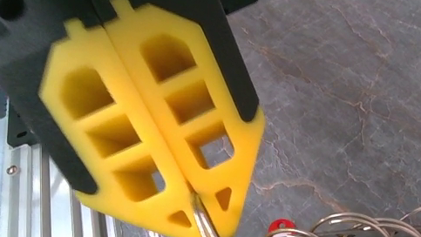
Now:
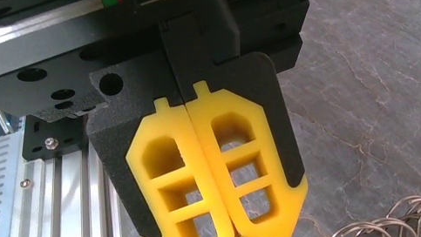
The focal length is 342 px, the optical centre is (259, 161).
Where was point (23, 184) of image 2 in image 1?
[9, 171]
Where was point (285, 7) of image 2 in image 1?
moved
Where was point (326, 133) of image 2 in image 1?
[323, 93]
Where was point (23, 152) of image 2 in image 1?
[8, 139]
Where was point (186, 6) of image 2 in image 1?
moved
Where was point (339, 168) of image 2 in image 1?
[339, 129]
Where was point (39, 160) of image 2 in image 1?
[25, 146]
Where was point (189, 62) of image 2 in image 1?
moved
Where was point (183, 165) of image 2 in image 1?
[111, 100]
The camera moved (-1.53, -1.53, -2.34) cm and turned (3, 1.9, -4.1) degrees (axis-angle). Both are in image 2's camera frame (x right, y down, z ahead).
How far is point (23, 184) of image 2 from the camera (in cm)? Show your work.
In image 1: (9, 171)
Lens distortion: small
Without the rotation = (9, 171) rotated by (-3, -1.9, 4.1) degrees = (-10, 171)
Disparity in x = -10 - 23 = -33 px
Pixels from centre = -10 - 259 = -269 px
Depth = (focal length · move right - pixels from centre · move ahead) / disparity = (342 · (-1.53) - (-269) · (-2.34)) / (-33) = (-523.26 - 629.46) / (-33) = -1152.72 / (-33) = 34.9 cm
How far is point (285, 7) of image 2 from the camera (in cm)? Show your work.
In image 1: it moved, so can't triangulate
Estimated depth ≈ 11.9 cm
